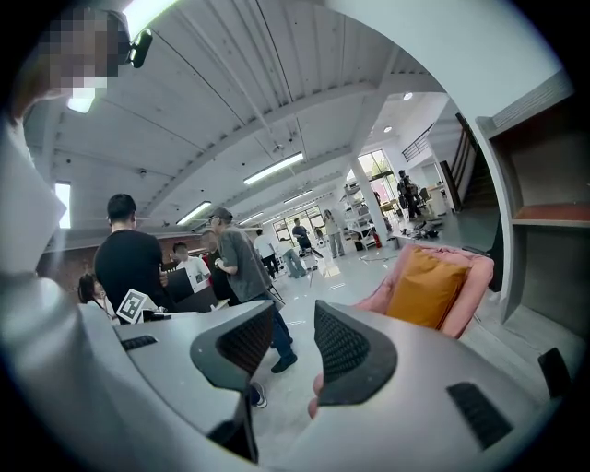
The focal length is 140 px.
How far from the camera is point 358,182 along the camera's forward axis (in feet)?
12.097

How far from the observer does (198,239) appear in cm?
462.4

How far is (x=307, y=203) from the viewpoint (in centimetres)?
480.4

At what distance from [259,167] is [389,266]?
136.08 inches

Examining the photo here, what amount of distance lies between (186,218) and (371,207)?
4860 mm

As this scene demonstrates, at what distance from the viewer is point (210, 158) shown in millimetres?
1753

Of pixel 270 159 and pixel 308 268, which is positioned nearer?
pixel 270 159

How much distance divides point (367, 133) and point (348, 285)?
10.019 feet

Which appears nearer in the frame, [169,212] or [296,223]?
[169,212]

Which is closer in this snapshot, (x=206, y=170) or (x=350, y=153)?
(x=206, y=170)

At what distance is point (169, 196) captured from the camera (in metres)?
2.323

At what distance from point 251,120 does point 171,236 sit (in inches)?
164.37

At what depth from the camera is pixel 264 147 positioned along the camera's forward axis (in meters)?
2.302

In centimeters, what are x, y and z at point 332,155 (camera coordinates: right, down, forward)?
(99.9, -208.2, 334.8)

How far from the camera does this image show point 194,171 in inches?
71.93

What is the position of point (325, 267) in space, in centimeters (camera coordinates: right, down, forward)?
(90.5, 99.2, 392.7)

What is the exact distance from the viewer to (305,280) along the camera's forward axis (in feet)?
11.699

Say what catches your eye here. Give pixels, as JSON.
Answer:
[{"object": "cushion", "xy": [424, 287]}]
